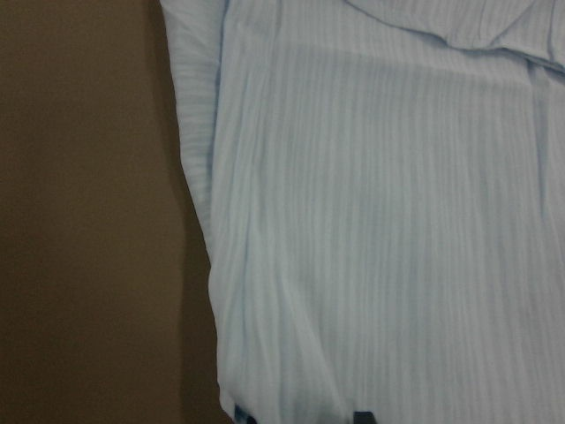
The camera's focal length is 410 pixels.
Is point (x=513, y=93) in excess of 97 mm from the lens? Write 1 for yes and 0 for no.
1

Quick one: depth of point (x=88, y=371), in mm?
154 mm

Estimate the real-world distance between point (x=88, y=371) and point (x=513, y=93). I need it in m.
0.230 m

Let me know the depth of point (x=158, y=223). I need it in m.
0.171 m

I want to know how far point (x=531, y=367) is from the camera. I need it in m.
0.175 m

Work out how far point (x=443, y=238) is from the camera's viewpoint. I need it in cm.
18.2 cm

